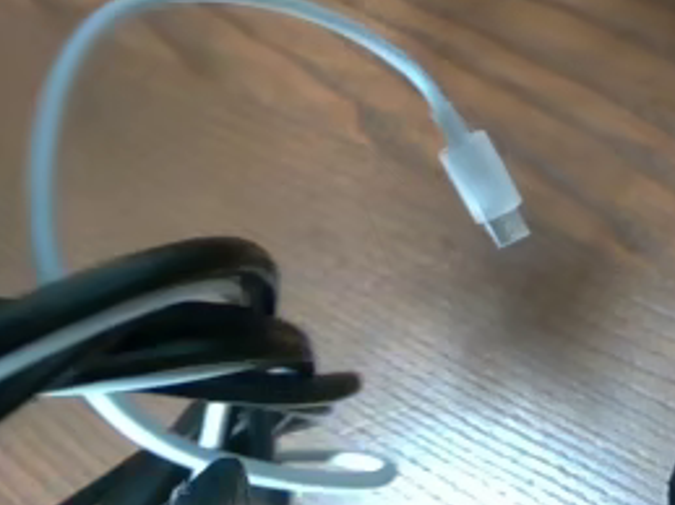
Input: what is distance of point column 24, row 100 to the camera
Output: I'd estimate 35.9 centimetres.
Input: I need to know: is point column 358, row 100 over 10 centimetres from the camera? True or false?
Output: True.
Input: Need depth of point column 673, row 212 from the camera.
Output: The camera is 22.4 centimetres from point column 673, row 212.
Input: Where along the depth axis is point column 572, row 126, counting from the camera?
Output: Approximately 24.1 centimetres.
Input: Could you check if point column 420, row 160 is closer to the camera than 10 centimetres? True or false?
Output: False.
